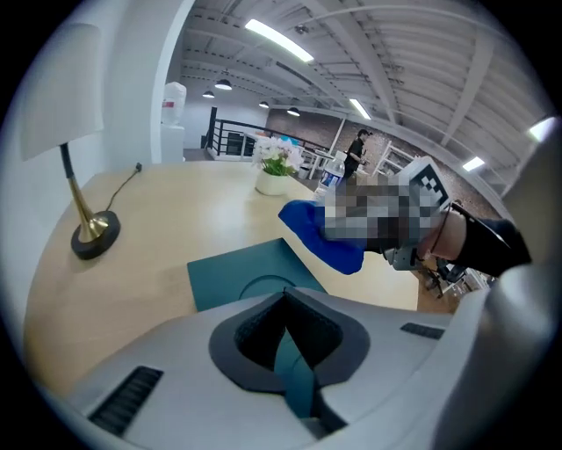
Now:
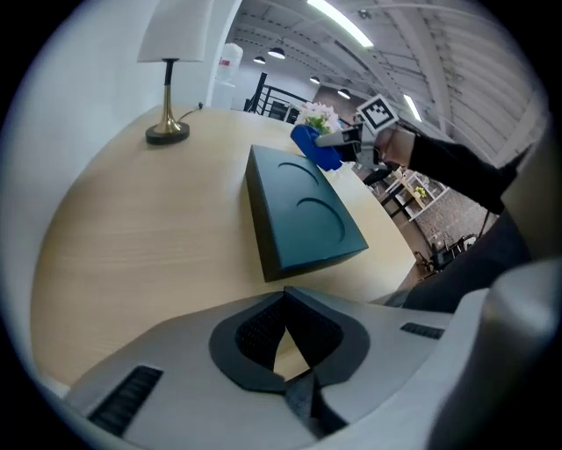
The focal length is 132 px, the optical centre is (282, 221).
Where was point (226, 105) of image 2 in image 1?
[178, 152]
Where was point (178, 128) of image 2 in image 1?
[106, 224]
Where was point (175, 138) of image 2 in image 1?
[105, 242]
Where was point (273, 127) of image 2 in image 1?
[230, 171]
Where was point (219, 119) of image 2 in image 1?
[161, 183]
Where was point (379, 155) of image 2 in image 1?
moved
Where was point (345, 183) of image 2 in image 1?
hidden
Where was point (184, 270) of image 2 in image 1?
out of view
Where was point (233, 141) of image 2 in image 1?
[176, 223]
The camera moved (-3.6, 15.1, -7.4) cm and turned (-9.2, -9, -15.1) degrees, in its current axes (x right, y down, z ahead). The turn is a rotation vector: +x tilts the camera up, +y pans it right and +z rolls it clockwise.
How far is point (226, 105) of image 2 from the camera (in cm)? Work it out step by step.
Same point in image 1: (178, 152)
Lens distortion: too large to triangulate
Estimated depth ≈ 119.7 cm
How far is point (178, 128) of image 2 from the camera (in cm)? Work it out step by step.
Same point in image 1: (106, 224)
Lens distortion: too large to triangulate
Estimated depth ≈ 26.9 cm
